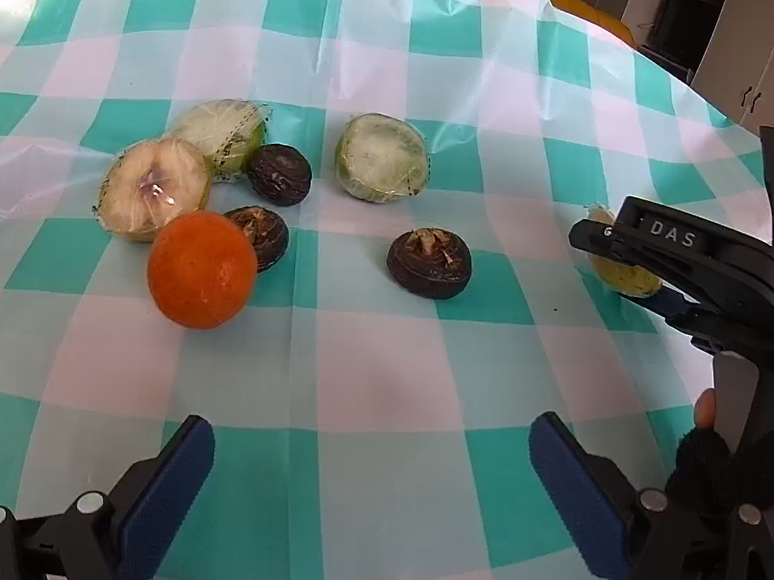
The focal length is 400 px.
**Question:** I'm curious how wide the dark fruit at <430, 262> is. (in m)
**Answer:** 0.041

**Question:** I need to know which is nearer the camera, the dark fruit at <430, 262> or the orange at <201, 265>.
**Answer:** orange

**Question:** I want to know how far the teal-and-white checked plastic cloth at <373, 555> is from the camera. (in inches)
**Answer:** 4.4

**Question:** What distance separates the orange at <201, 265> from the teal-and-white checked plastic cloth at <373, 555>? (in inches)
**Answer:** 4.5

